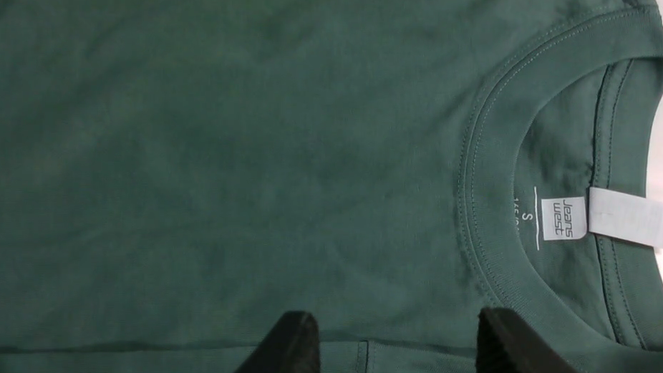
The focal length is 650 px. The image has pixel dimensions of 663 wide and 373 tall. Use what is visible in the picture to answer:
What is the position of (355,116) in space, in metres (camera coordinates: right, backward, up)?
(0.011, -0.299, 0.032)

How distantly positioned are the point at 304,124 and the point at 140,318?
10.9 centimetres

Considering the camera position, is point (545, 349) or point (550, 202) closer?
point (545, 349)

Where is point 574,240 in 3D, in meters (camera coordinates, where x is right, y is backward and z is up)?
(0.110, -0.287, -0.024)

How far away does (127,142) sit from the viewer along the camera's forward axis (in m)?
0.294

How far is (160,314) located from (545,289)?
0.168 metres

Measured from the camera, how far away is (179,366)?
279mm

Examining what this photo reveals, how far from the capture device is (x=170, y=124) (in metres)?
0.296

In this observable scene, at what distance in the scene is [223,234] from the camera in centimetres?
28.9

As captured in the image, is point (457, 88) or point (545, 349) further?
point (457, 88)

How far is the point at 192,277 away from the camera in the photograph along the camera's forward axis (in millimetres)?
286

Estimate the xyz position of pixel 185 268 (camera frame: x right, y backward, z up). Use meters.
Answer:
(-0.063, -0.286, -0.035)

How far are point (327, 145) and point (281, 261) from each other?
5.6cm

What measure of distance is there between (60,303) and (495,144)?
0.201 m

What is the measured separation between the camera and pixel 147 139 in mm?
294

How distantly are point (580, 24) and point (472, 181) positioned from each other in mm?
94

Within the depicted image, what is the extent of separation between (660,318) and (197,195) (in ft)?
0.703

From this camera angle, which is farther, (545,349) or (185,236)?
(185,236)

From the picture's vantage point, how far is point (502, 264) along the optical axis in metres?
0.286

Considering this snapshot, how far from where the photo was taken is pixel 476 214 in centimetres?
29.1

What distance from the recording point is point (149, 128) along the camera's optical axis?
0.295 m
